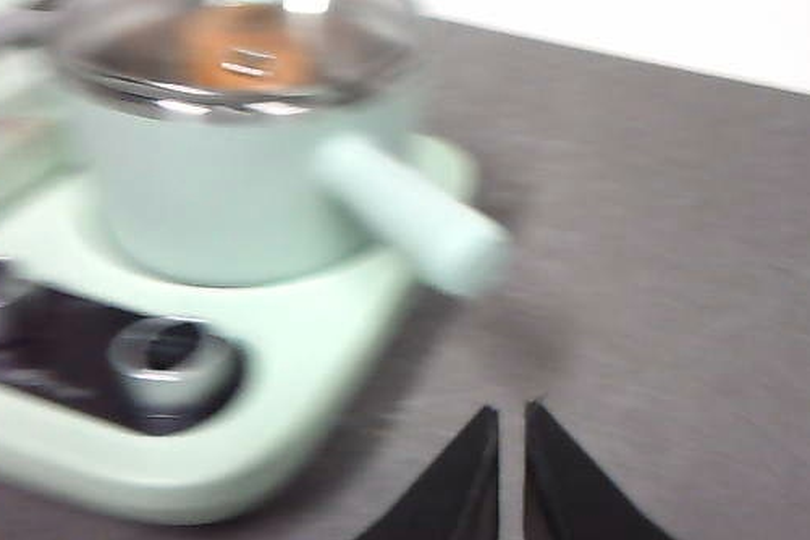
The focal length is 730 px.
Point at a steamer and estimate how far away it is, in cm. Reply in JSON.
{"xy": [238, 178], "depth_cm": 28.4}
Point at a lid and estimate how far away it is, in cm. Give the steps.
Location: (238, 15)
Edges: (62, 14), (414, 14)
Span in pixels = 414 - 62 = 352 px
Actual span: about 14.9 cm
Depth = focal length * actual span / span in pixels = 730 * 14.9 / 352 = 30.9 cm
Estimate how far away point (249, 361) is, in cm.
28.3
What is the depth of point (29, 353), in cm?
27.2
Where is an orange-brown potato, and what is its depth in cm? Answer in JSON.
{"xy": [244, 46], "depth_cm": 28.1}
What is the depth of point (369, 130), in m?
0.303
